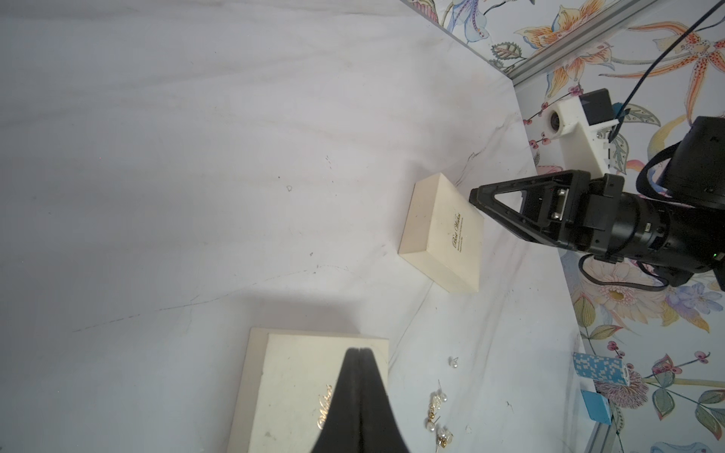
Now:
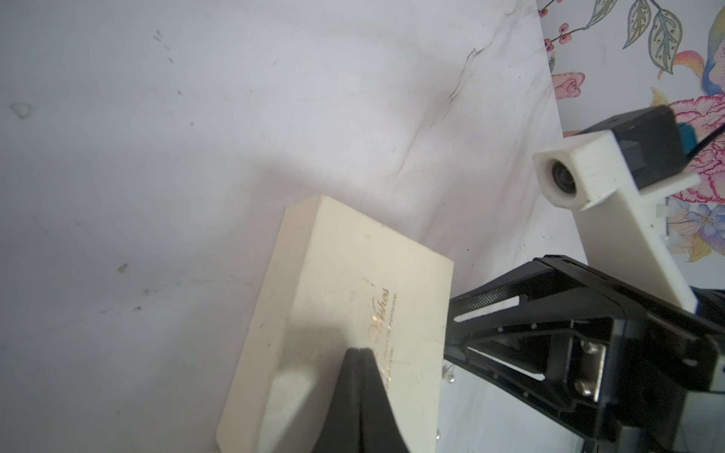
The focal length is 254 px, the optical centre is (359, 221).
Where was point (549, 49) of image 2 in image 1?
[535, 147]
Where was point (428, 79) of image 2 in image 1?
[442, 172]
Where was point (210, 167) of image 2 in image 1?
[341, 215]
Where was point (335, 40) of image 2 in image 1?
[394, 154]
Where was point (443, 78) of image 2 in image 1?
[452, 172]
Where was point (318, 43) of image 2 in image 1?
[386, 156]
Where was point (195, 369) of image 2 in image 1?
[331, 308]
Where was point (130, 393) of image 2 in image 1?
[310, 310]
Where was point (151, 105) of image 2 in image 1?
[324, 187]
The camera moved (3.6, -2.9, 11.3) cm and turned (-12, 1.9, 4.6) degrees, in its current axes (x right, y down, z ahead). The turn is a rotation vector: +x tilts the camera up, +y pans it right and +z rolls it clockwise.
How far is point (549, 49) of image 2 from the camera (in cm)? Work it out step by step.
Match in image 1: (535, 147)
Lens distortion: small, but non-square pixels can throw off triangulation
Depth: about 49.7 cm
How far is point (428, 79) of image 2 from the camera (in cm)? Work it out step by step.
Match in image 1: (442, 172)
Lens distortion: small, but non-square pixels can throw off triangulation
Depth: about 20.9 cm
